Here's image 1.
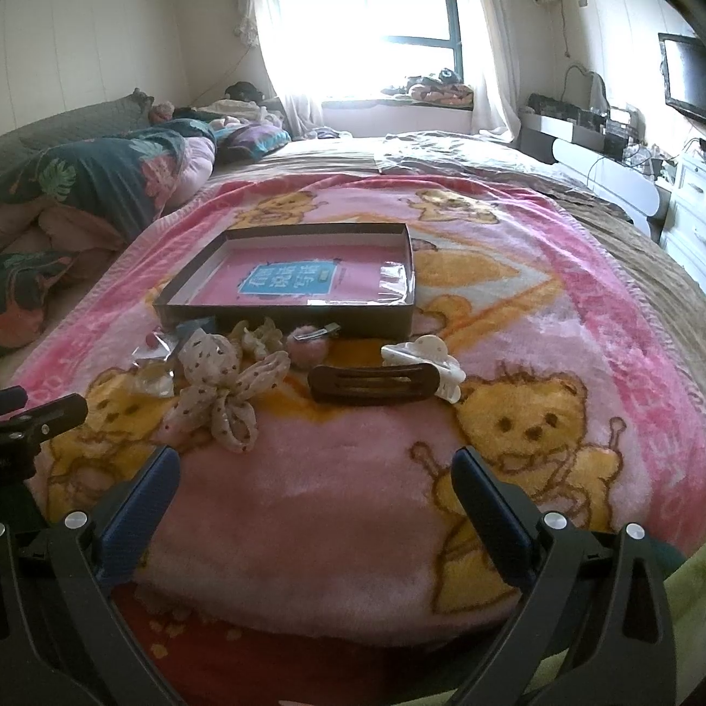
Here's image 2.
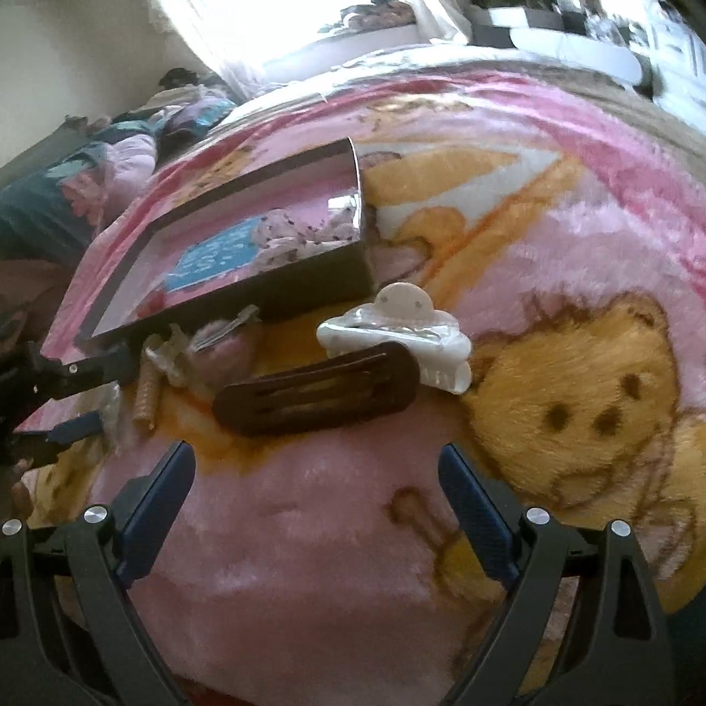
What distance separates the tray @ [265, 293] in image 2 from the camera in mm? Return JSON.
{"answer_mm": 210}

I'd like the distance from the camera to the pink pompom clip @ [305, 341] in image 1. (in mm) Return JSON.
{"answer_mm": 296}

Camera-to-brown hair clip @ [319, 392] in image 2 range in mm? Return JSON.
{"answer_mm": 158}

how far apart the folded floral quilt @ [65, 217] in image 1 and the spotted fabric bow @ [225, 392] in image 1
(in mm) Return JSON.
{"answer_mm": 632}

